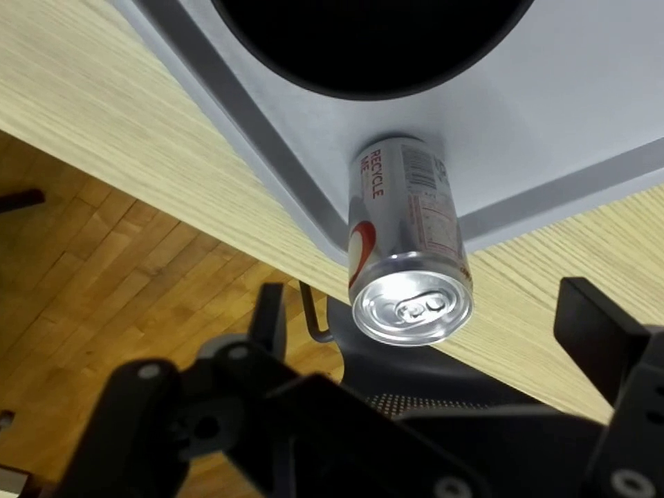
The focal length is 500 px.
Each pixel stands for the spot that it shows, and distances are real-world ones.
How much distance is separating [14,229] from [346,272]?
1.27m

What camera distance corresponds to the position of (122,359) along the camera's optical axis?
1734mm

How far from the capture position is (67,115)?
28.0 centimetres

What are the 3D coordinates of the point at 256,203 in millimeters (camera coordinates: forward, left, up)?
(322, 49, 30)

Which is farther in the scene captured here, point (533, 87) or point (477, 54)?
point (533, 87)

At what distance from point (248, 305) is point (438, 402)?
820 millimetres

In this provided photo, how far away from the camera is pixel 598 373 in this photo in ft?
0.46

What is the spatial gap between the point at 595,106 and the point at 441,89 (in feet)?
0.28

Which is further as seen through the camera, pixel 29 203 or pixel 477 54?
pixel 29 203

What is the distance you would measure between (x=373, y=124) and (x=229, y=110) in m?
0.08

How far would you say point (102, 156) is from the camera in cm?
29.9

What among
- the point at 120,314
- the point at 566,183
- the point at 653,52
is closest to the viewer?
the point at 653,52

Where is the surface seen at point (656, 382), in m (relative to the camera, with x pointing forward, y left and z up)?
(0.093, -0.059, -0.024)

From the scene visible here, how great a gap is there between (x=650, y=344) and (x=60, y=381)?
207.9 cm

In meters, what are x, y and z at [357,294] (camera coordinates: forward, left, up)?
(0.223, -0.011, -0.020)

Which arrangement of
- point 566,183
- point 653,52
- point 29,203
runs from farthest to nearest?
point 29,203, point 566,183, point 653,52

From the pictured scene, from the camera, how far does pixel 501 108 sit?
0.27 meters

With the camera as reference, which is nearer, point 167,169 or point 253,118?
point 253,118

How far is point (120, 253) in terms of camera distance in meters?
1.37

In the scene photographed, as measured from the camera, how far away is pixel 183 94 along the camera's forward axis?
0.27 m

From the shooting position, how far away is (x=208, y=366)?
0.11m

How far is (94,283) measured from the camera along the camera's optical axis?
146.1 centimetres

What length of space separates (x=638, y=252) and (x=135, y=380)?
35.8 centimetres
